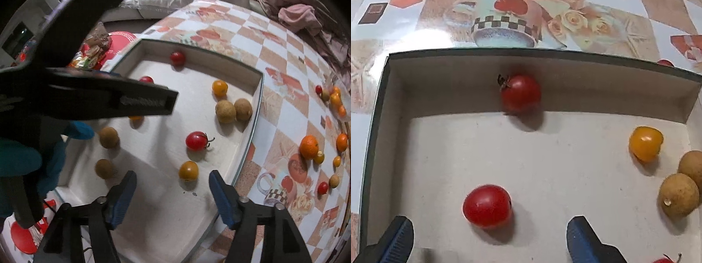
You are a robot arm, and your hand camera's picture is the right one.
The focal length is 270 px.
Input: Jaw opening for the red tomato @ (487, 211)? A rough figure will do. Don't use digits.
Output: twenty-four millimetres
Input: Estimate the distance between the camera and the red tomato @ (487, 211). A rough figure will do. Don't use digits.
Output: one hundred twenty-four millimetres
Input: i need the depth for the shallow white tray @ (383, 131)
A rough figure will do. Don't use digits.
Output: one hundred thirty-three millimetres
